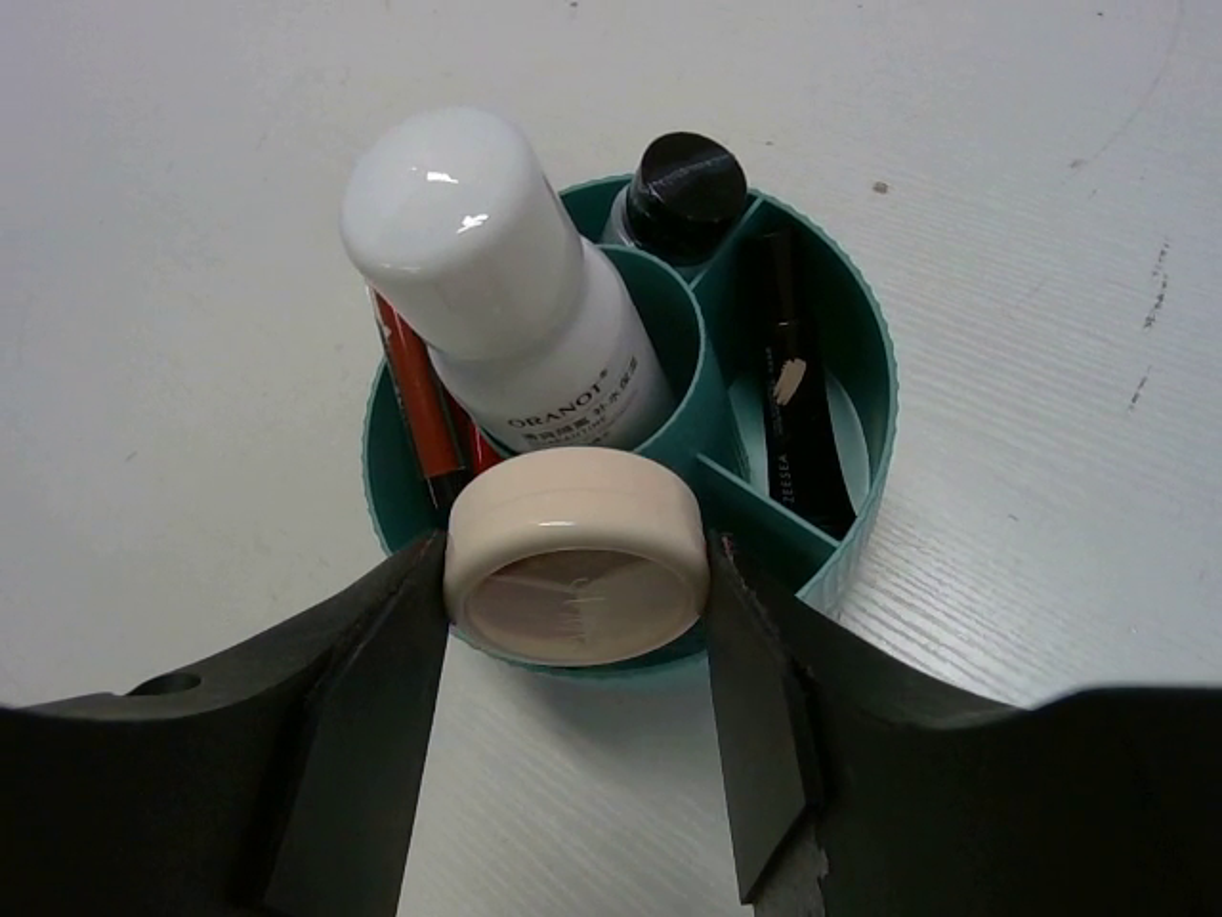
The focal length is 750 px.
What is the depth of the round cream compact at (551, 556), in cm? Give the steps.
Actual span ≈ 4.5 cm
Endpoints: (447, 556), (705, 556)
Span in the image = 705 - 447 = 258 px
Distance = focal length · actual span / span in the image = 750 · 4.5 / 258 = 13.1 cm
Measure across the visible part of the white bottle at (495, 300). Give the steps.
Actual span ≈ 3.5 cm
Endpoints: (430, 345), (583, 240)
Span in the image = √((583 - 430)² + (345 - 240)²) = 186 px
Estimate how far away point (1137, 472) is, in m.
0.248
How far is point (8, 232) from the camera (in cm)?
46.9
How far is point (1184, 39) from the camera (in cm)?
29.9
